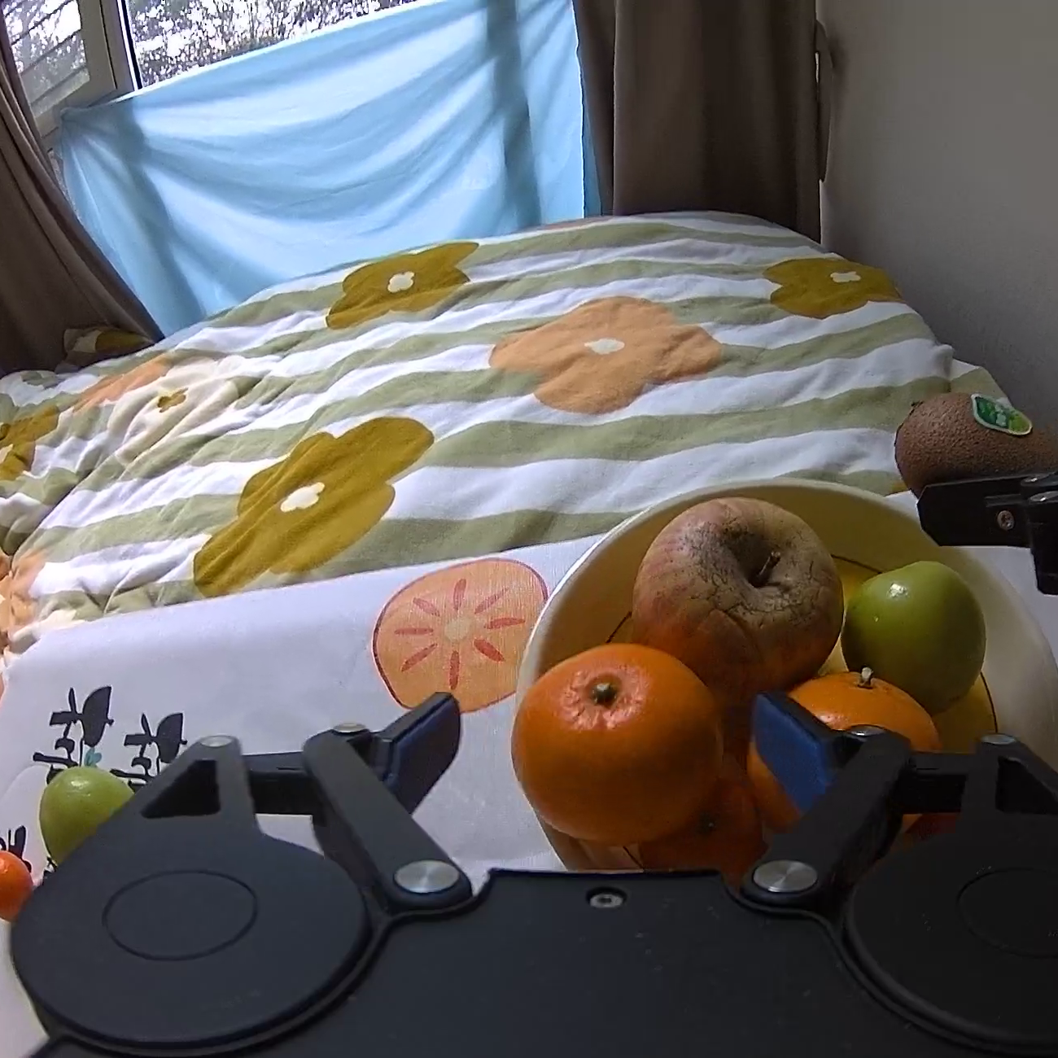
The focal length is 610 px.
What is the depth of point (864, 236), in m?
1.042
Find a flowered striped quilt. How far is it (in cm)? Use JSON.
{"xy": [533, 387], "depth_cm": 69.1}
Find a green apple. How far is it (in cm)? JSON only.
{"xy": [912, 626], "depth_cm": 18.4}
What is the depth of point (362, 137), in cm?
104.6
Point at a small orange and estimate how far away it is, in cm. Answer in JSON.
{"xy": [618, 751], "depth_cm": 14.1}
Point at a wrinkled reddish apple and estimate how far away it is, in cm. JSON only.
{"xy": [736, 589], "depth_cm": 18.1}
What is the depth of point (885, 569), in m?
0.247
